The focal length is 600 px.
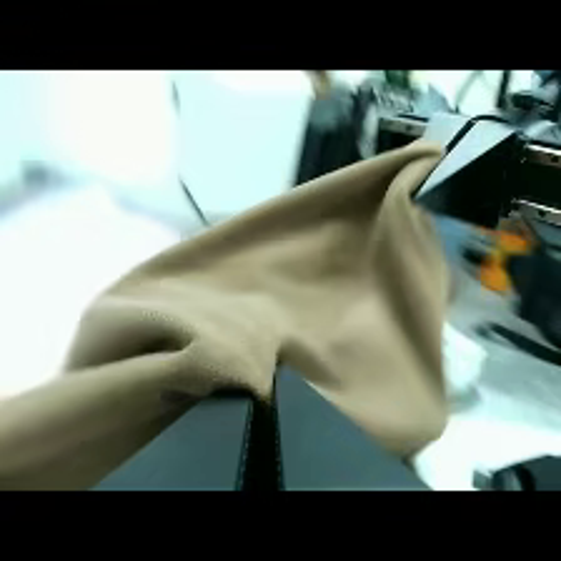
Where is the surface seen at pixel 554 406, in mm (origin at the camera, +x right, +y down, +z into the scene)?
(532, 212, 1091)

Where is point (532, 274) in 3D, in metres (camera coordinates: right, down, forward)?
(0.885, -0.053, 1.968)

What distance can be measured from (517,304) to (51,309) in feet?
5.283

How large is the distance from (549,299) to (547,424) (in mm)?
991

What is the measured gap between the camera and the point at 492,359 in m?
1.173

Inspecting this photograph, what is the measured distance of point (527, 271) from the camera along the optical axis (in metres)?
2.021

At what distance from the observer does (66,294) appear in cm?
110.6

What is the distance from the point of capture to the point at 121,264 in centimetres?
121.0

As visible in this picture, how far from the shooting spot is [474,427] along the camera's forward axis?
101.3 centimetres

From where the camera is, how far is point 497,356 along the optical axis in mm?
1182

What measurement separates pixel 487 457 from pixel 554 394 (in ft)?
0.840

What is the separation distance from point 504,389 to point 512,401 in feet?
0.103

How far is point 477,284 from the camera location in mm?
2797

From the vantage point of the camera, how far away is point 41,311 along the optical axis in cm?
105.7

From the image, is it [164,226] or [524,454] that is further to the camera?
[164,226]

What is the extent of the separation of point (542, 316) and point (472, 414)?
1.061m

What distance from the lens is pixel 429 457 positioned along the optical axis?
94.2cm

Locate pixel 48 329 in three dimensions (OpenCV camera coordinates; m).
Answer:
(-0.363, 0.067, 1.028)

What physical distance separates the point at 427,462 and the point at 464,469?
0.055m
